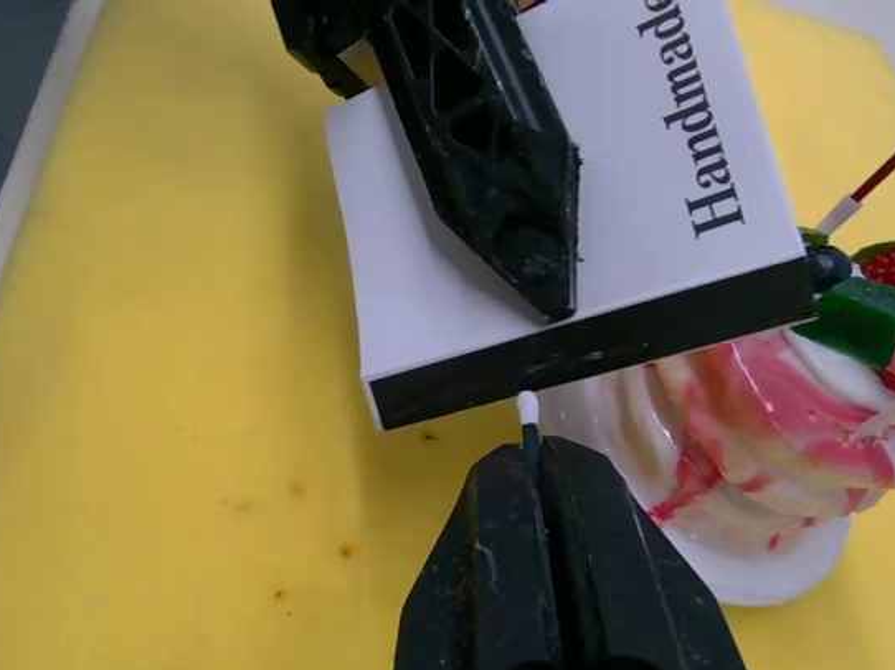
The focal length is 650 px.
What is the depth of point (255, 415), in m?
0.18
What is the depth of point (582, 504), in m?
0.07
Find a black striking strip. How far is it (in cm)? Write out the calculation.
Location: (748, 304)
Opposite edges: (376, 406), (809, 286)
Apparent span = sqrt((809 - 376)^2 + (406 - 286)^2) = 449 px
Physical span ≈ 7.9 cm
Depth = focal length * physical span / apparent span = 650 * 7.9 / 449 = 11.4 cm
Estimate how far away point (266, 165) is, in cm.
22.5
